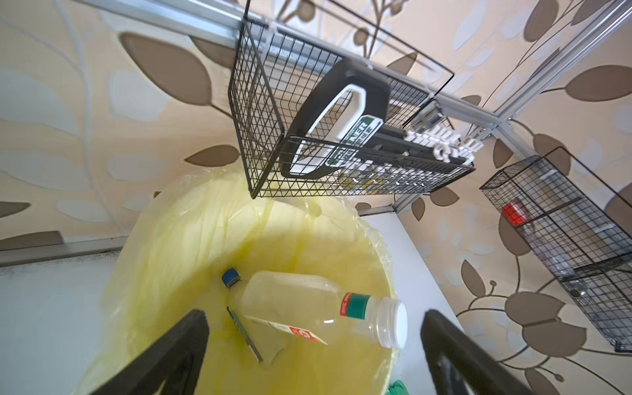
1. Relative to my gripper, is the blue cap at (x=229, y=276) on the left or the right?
left
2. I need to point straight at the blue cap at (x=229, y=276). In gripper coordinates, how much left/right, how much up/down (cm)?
left by 16.5, then down by 23.9
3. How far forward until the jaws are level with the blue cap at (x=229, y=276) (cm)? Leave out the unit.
26.5
